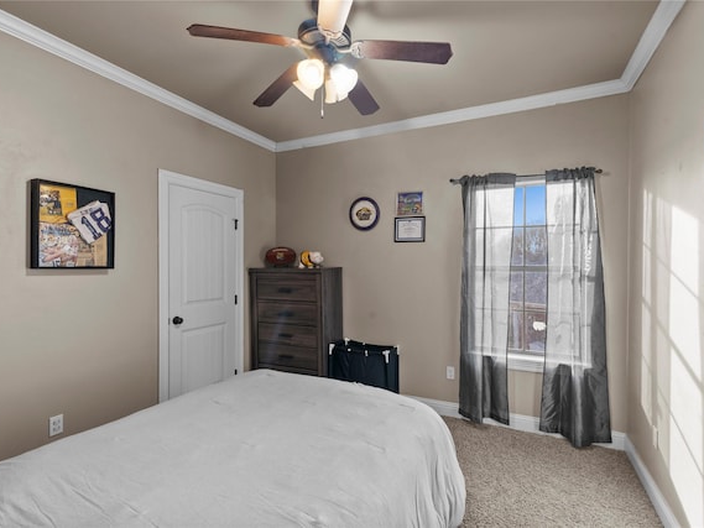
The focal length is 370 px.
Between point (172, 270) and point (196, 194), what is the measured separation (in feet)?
2.19

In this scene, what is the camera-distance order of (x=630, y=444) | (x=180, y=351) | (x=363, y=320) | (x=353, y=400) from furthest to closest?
(x=363, y=320), (x=180, y=351), (x=630, y=444), (x=353, y=400)

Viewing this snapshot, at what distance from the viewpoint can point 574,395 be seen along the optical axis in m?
2.68

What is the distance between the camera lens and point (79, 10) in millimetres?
1948

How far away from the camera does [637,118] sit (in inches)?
96.2

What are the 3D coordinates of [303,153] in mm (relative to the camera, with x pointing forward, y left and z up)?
(3938, 503, 1156)

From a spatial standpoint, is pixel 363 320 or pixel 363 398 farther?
pixel 363 320

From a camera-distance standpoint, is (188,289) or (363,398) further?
(188,289)

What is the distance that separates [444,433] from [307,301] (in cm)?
191

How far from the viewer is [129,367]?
2638mm

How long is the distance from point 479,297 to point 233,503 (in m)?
2.41

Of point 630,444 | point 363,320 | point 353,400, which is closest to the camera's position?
point 353,400

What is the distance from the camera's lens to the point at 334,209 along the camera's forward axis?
3.78m

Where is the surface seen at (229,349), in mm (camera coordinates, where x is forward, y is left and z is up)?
(3532, 1147, -802)

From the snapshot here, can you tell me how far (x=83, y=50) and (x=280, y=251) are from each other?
2.06 metres

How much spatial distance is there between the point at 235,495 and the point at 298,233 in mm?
3016

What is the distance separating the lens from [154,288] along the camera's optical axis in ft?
9.23

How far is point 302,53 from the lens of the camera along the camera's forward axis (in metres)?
2.35

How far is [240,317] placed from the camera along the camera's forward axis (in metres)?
3.63

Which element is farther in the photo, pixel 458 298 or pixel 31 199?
pixel 458 298

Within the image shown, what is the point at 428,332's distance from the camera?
3.33 m

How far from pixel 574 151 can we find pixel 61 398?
12.6ft

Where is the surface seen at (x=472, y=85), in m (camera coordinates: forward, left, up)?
(2.70, -0.87, 1.29)
